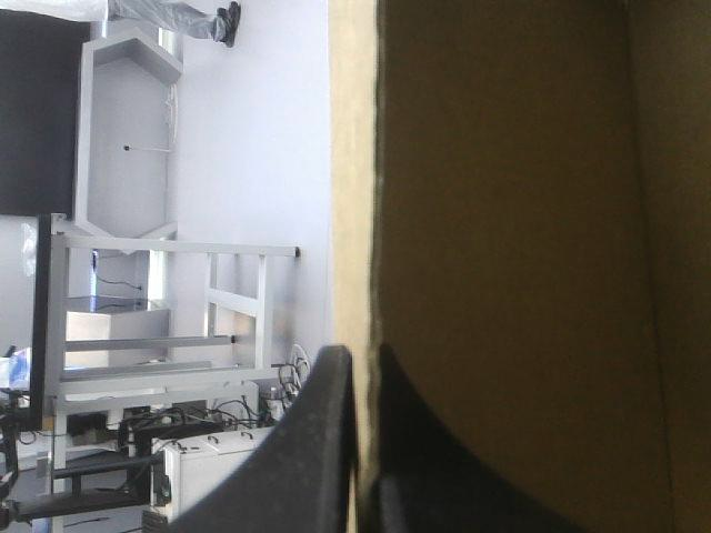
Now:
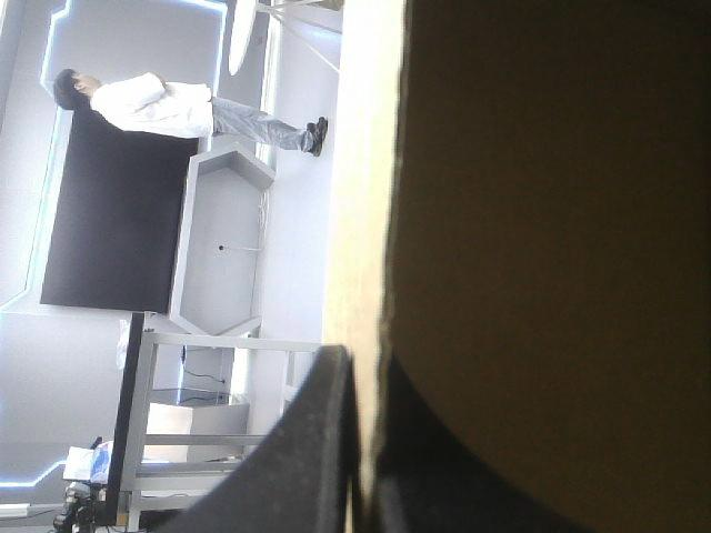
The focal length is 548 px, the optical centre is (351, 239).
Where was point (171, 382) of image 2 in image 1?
[83, 290]
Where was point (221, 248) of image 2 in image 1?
[126, 148]
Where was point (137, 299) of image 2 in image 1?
[36, 203]
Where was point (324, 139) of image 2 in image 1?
[238, 27]
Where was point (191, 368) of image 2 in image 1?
[104, 275]
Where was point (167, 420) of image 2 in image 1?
[83, 327]
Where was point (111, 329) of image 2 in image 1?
[12, 233]
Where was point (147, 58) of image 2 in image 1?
out of view
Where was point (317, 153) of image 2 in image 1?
[230, 43]
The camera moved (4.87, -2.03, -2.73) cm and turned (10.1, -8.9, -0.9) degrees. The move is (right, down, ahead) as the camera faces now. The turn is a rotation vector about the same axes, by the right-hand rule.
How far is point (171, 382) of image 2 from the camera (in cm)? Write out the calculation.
Same point in image 1: (83, 290)
Lens distortion: small
Corrected for the turn = (83, 290) rotated by (-10.1, 8.9, 0.9) degrees = (174, 380)
Disparity in x = 174 - 171 = 3 px, too small to triangulate
Depth by eye ≈ 539.9 cm
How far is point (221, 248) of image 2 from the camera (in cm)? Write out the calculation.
Same point in image 1: (126, 148)
Lens distortion: small
Corrected for the turn = (126, 148) rotated by (-10.1, 8.9, 0.9) degrees = (223, 245)
Disparity in y = 245 - 248 = -3 px, too small to triangulate
Depth by eye ≈ 471.6 cm
